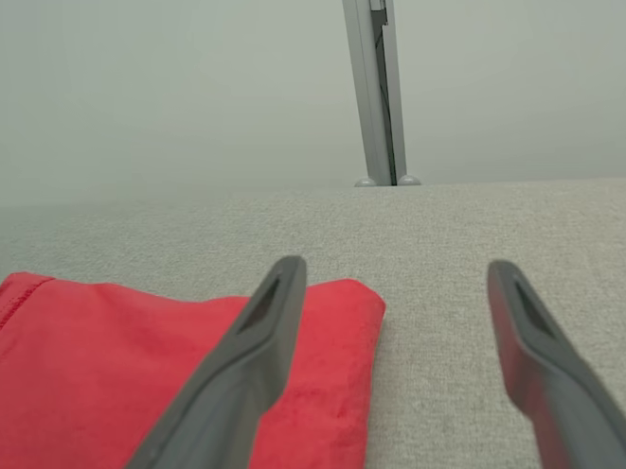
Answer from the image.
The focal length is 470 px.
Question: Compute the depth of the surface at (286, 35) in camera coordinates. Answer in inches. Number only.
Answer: 26.6

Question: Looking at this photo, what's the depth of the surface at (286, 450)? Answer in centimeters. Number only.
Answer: 18.2

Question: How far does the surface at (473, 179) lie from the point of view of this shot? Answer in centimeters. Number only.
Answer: 70.5

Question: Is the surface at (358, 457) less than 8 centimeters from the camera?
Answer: no

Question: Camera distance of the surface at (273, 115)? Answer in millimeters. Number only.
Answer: 745

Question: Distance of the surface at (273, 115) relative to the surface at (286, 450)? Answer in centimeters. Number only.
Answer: 62.6

